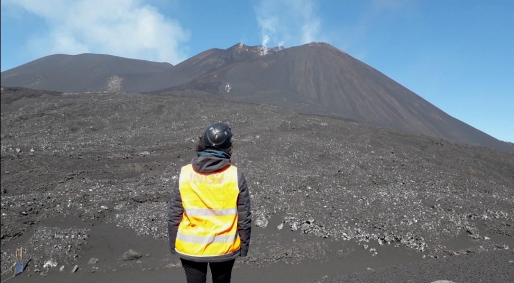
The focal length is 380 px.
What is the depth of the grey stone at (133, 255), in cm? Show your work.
Edges: (121, 258), (141, 254)
Actual size ≈ 38.7 cm
Apparent size = sqrt((141 - 121)^2 + (258 - 254)^2) = 20 px
Depth = focal length * actual size / apparent size = 380 * 38.7 / 20 = 735.3 cm
